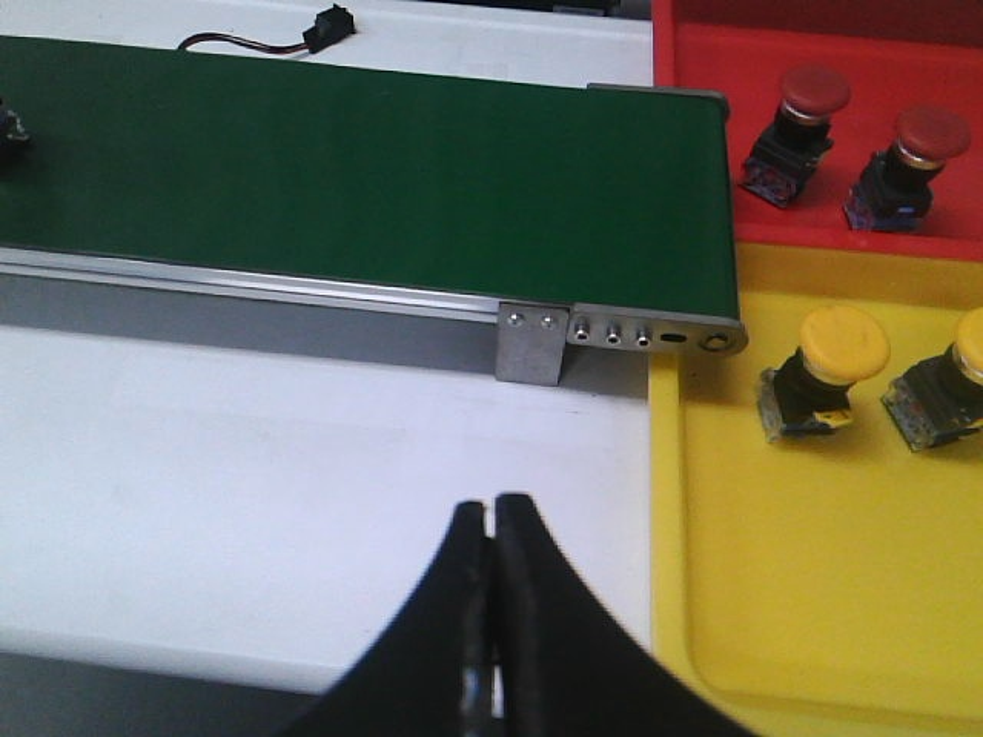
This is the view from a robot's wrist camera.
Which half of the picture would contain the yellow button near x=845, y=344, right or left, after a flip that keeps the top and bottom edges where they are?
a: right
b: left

b: left

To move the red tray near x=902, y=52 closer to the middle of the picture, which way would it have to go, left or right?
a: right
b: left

b: left

